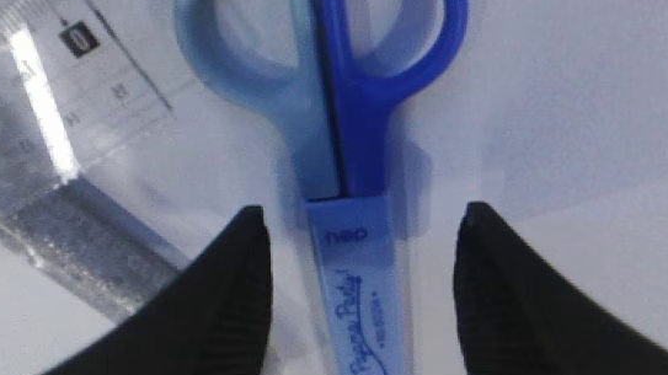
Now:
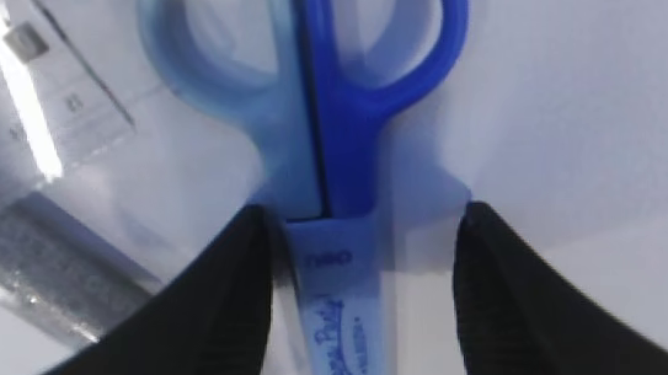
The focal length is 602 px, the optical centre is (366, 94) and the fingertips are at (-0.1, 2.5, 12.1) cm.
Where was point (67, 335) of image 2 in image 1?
[110, 307]
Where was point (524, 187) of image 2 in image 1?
[526, 168]
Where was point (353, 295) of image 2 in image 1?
[370, 271]
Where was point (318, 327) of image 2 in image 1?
[338, 302]
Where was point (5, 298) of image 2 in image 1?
[55, 272]
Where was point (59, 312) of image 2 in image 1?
[104, 287]
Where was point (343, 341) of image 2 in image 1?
[362, 315]
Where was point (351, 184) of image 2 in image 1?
[365, 165]
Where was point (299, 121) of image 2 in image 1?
[318, 109]
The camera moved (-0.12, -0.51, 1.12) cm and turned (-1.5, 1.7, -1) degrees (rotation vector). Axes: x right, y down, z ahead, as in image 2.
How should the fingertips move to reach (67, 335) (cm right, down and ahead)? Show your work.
In image 1: (110, 307)
Lens distortion: small
Corrected for the turn = (110, 307) rotated by (1.5, -1.7, 1) degrees = (87, 287)
Shift in y = 287 - 335 = -48 px
Pixels from centre = 287 - 94 = 193 px
Depth = (focal length * move down - pixels from centre * move ahead) / shift = (602 * (-0.51) - 193 * 1.12) / (-48) = (-307.02 - 216.16) / (-48) = -523.18 / (-48) = 10.9 cm
Right of the camera = (x - centre x) * depth / focal length = (67 - 366) * 10.9 / 602 = -5.4 cm
Down from the camera = (y - centre y) * depth / focal length = (335 - 94) * 10.9 / 602 = 4.4 cm
Offset = (right, down, depth) - fingertips = (-5.4, 4.4, 10.9) - (-0.1, 2.5, 12.1) = (-5.3, 1.9, -1.2) cm
Would closing now pinch that exact spot? no
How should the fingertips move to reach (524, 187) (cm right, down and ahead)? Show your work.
In image 1: (526, 168)
Lens distortion: small
Corrected for the turn = (526, 168) rotated by (1.5, -1.7, 1) degrees = (505, 154)
Shift in y = 154 - 187 = -33 px
Pixels from centre = 154 - 94 = 60 px
Depth = (focal length * move down - pixels from centre * move ahead) / shift = (602 * (-0.51) - 60 * 1.12) / (-33) = (-307.02 - 67.2) / (-33) = -374.22 / (-33) = 11.3 cm
Right of the camera = (x - centre x) * depth / focal length = (524 - 366) * 11.3 / 602 = 3.0 cm
Down from the camera = (y - centre y) * depth / focal length = (187 - 94) * 11.3 / 602 = 1.7 cm
Offset = (right, down, depth) - fingertips = (3.0, 1.7, 11.3) - (-0.1, 2.5, 12.1) = (3.1, -0.8, -0.8) cm
Would closing now pinch that exact spot? maybe
